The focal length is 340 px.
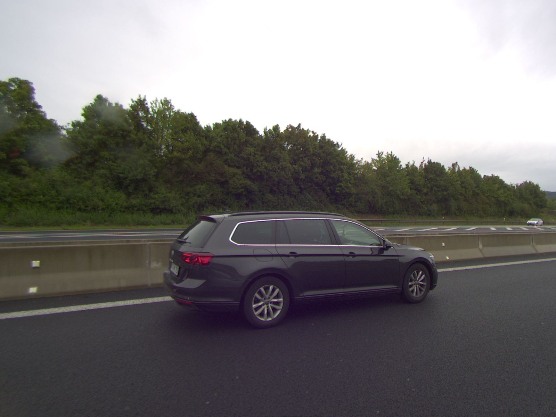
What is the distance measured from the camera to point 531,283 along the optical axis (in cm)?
692

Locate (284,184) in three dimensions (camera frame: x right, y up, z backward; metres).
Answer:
(0.90, 2.85, -42.71)

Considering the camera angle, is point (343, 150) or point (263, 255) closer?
point (263, 255)

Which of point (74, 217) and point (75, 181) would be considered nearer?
point (74, 217)

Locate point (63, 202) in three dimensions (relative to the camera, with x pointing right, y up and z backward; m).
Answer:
(-18.18, 0.47, -30.01)

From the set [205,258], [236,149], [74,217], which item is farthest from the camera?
[236,149]

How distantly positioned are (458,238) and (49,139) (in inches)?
1361

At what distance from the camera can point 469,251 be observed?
11066 millimetres

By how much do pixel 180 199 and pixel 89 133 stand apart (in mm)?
10714

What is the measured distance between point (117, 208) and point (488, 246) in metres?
30.1

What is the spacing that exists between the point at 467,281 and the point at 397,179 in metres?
49.6

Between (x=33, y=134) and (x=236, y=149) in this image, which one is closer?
(x=33, y=134)

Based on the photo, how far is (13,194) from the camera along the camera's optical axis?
95.1ft

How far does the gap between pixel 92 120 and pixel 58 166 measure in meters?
5.45

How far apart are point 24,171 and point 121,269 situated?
32212 mm

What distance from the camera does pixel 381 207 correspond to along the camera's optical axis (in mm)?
52809

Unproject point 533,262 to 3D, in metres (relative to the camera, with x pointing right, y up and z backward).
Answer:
(7.74, -1.57, -9.99)

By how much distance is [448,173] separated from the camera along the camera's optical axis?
67500mm

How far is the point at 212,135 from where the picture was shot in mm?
40356

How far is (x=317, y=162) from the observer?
153ft

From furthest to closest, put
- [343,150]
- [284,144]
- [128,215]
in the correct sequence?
[343,150], [284,144], [128,215]

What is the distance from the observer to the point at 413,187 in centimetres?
6077

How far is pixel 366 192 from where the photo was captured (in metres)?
51.8
